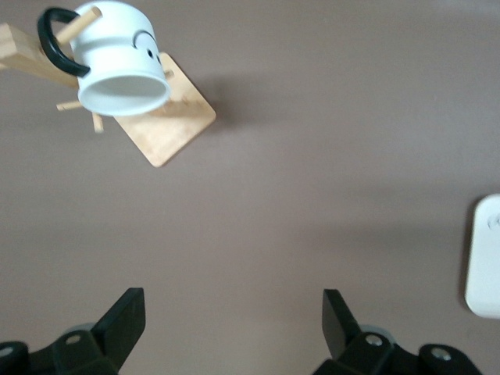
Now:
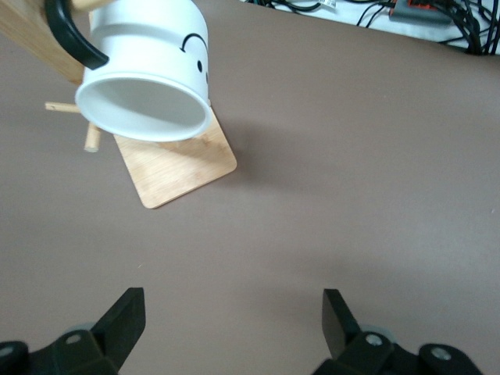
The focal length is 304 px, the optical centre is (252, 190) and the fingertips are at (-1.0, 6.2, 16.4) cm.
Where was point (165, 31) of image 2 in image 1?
[119, 38]
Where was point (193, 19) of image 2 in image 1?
[136, 20]
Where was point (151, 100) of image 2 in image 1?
[128, 86]
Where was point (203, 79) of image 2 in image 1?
[156, 61]
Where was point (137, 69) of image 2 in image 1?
[110, 70]
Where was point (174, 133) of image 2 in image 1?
[152, 103]
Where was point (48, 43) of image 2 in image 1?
[51, 68]
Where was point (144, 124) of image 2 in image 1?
[130, 103]
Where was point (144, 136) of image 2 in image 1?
[134, 111]
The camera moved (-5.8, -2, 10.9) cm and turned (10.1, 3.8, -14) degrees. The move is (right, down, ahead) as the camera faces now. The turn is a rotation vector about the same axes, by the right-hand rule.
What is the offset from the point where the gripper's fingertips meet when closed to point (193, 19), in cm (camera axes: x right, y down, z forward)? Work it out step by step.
Same point in image 1: (136, 20)
Lens distortion: small
Without the rotation = (136, 20) rotated by (-10.1, -3.8, 14) degrees = (159, 58)
Parallax in y = 58 - 19 = 39 px
Pixels from centre = 58 - 190 = -132 px
Depth = (focal length * move down - pixels from centre * move ahead) / parallax = (304 * (-2) - (-132) * 10.9) / 39 = (-608 - (-1438.8)) / 39 = 830.8 / 39 = 21.3 cm
Right of the camera = (x - centre x) * depth / focal length = (193 - 252) * 21.3 / 304 = -4.1 cm
Down from the camera = (y - centre y) * depth / focal length = (19 - 190) * 21.3 / 304 = -12.0 cm
Offset = (right, down, depth) - fingertips = (-4.1, -12.0, 21.3) - (-1.0, 6.2, 16.4) = (-3.1, -18.2, 4.9) cm
Between the fingers? no
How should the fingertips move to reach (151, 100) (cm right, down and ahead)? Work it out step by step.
Same point in image 1: (128, 86)
Lens distortion: small
Without the rotation = (128, 86) rotated by (-10.1, -3.8, 14) degrees = (133, 113)
Parallax in x = 133 - 151 = -18 px
Pixels from centre = 133 - 252 = -119 px
Depth = (focal length * move right - pixels from centre * move ahead) / parallax = (304 * (-5.8) - (-119) * 10.9) / (-18) = (-1763.2 - (-1297.1)) / (-18) = -466.1 / (-18) = 25.9 cm
Right of the camera: about -8.7 cm
Down from the camera: about -7.8 cm
Offset = (right, down, depth) - fingertips = (-8.7, -7.8, 25.9) - (-1.0, 6.2, 16.4) = (-7.7, -14.0, 9.5) cm
Between the fingers? no
